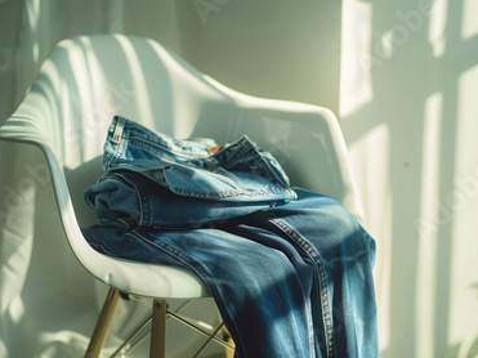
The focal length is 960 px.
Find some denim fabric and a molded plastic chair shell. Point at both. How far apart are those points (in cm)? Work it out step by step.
Denim fabric: at (182, 180), depth ≈ 152.2 cm
Molded plastic chair shell: at (165, 110), depth ≈ 181.7 cm
Gap in the image plane ≈ 14.2 cm
Depth gap = 181.7 − 152.2 = 29.5 cm
Total distance = √(gap in the image plane² + depth gap²) = √(14.2² + 29.5²) = 32.7 cm
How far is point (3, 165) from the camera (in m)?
1.795
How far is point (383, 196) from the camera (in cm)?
202.2
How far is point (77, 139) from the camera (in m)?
1.678
